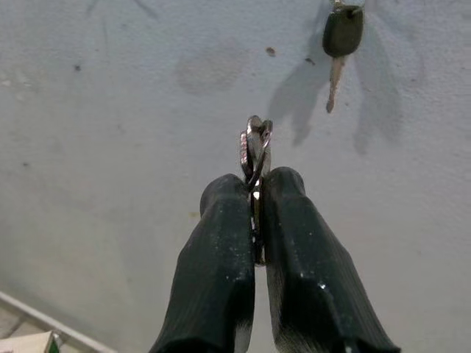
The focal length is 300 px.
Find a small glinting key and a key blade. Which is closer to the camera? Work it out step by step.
Small glinting key: pixel (344, 26), depth ≈ 20.3 cm
Key blade: pixel (337, 62), depth ≈ 23.1 cm
Depths: 20.3 < 23.1
Answer: small glinting key
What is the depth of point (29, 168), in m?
0.50
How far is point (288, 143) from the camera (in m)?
0.28
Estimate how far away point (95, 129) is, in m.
0.39
